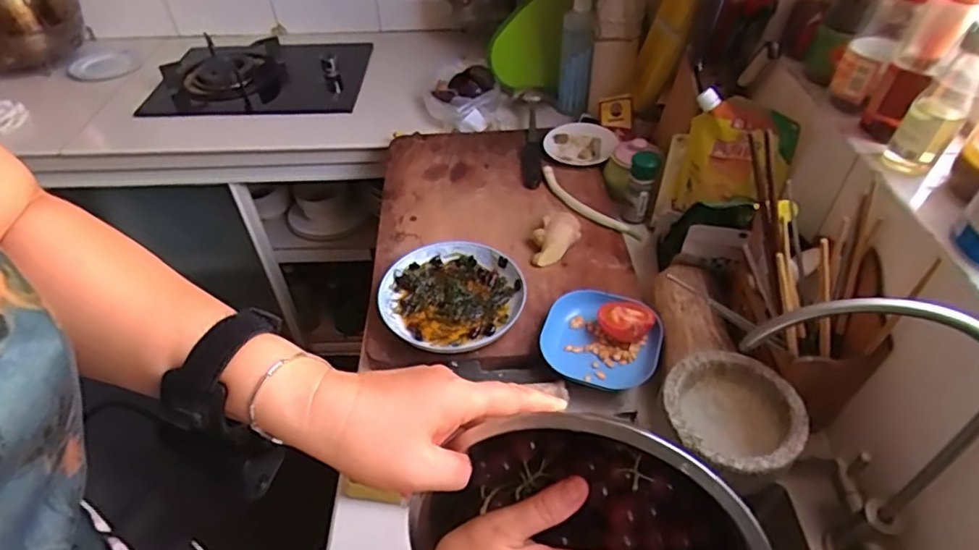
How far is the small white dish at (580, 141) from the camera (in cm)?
93.1
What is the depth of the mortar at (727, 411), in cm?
54.1
